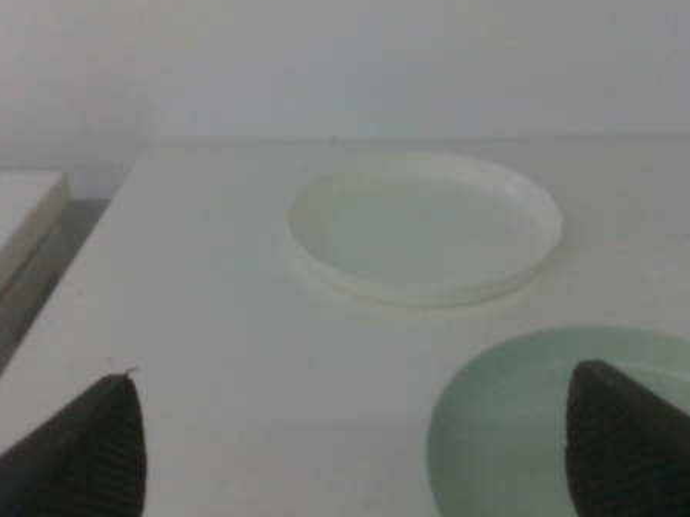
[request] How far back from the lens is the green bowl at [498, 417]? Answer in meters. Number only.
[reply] 0.341
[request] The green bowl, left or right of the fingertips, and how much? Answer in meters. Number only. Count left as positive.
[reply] -0.077
